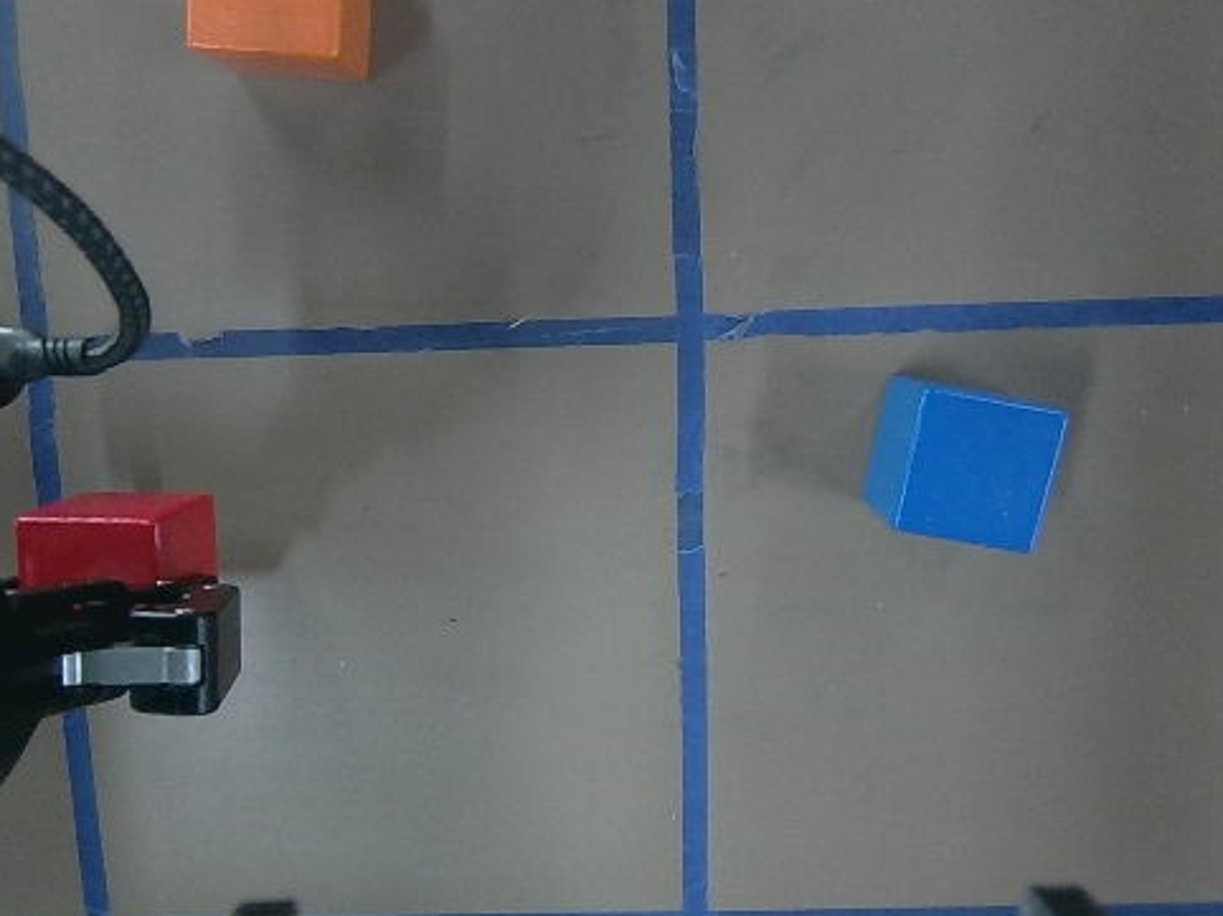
Edge to edge, the blue block located at (962, 458) spans 6 centimeters.
Of the two, the red block located at (85, 539) and the blue block located at (962, 458), the farther is the blue block.
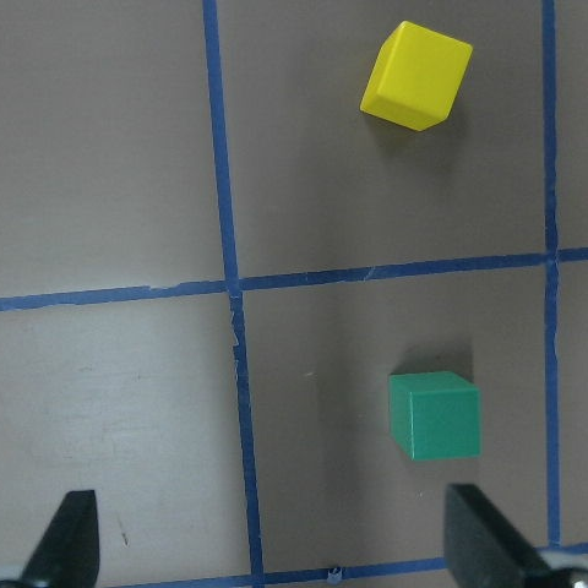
Edge to edge, the green block spans 6 centimeters.
